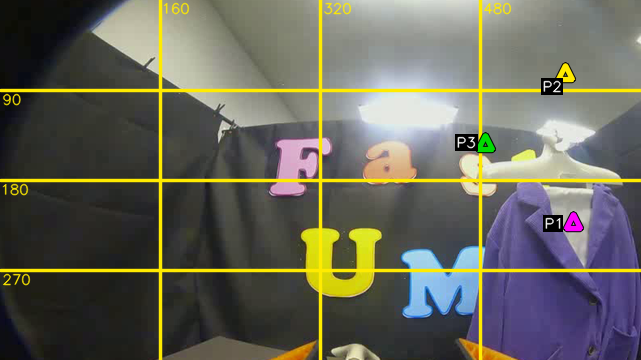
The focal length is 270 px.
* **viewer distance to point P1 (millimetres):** 343
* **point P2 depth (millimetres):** 1588
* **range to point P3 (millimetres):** 1125
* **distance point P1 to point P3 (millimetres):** 892
